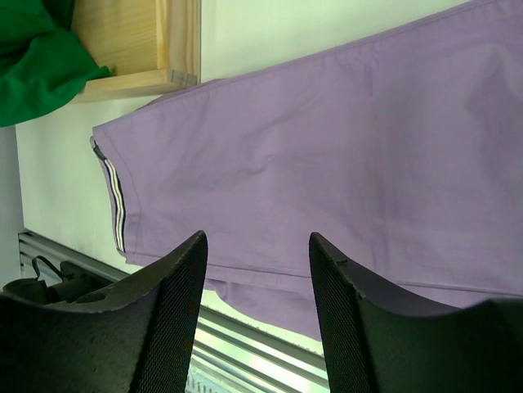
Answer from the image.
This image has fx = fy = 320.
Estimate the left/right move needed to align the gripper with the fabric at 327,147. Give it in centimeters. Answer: Approximately 5.8 cm to the right.
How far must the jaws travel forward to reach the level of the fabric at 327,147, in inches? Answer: Looks like 5.1 in.
